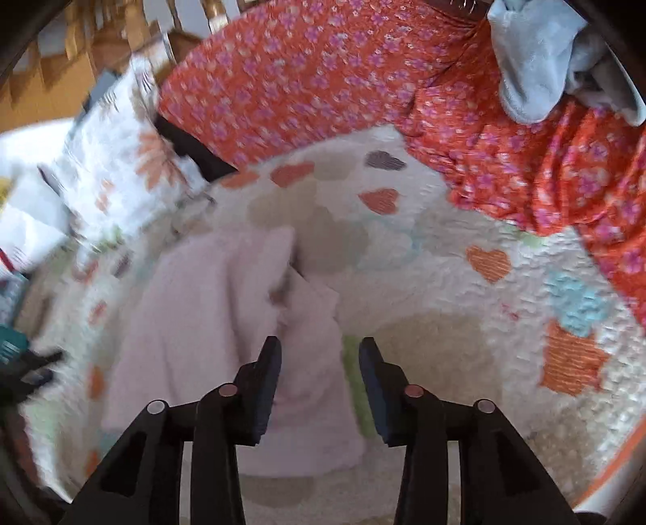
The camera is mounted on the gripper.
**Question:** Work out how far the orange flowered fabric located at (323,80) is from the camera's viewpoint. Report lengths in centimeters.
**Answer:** The depth is 40.5 centimeters.

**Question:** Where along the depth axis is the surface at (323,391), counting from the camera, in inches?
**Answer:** The camera is 7.2 inches from the surface at (323,391).

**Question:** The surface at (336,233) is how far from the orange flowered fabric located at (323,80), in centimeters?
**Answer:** It's about 37.4 centimeters.

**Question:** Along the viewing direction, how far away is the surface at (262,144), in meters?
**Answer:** Depth: 0.503 meters.

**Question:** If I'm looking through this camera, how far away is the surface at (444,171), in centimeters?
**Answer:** Estimated at 33.8 centimeters.

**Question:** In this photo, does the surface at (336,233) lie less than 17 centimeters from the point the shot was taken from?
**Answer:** no

